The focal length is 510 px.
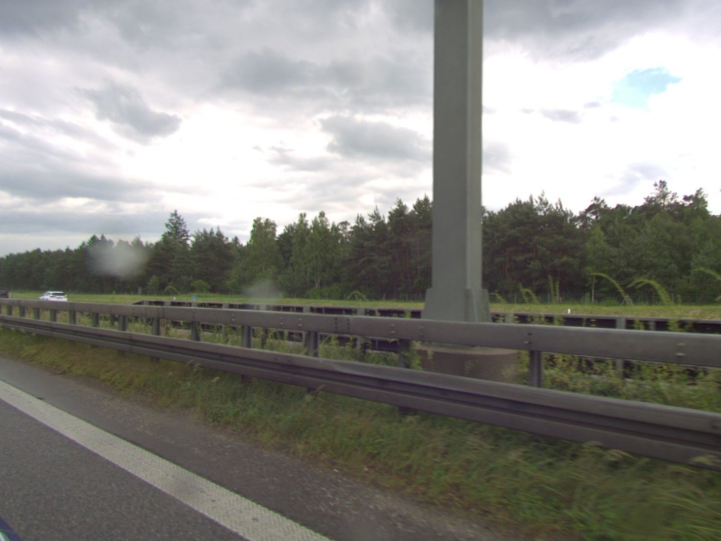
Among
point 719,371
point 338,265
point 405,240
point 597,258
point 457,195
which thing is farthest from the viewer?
point 338,265

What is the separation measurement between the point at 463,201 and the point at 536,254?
155 ft

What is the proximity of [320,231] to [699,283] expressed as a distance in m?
52.1

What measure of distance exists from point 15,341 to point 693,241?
54519 mm

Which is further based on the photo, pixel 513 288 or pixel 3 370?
pixel 513 288

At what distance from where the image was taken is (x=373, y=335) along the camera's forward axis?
19907 mm

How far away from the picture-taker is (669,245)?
49.6m

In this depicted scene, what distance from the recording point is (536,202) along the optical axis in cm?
5161

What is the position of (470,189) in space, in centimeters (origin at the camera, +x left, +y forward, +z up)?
(-118, 534, 84)

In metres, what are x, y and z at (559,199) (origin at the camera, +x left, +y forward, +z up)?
(-20.34, 50.42, 7.00)

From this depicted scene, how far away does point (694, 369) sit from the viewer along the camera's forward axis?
3065 millimetres

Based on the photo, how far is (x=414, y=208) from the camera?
66185mm

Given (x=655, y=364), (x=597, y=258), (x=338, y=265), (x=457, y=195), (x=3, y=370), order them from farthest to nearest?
1. (x=338, y=265)
2. (x=597, y=258)
3. (x=3, y=370)
4. (x=457, y=195)
5. (x=655, y=364)

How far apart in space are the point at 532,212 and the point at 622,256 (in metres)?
9.82

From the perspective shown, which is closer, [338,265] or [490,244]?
[490,244]

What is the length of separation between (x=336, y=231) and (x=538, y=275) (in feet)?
124

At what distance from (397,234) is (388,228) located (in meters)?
4.49

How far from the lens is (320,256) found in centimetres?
7763

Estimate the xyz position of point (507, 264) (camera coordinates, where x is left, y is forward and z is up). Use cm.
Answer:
(-1574, 5309, 63)

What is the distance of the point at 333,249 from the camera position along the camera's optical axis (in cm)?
8037

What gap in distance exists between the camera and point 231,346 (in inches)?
424

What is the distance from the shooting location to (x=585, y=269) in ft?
152

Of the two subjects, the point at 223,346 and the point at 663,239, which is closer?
the point at 223,346
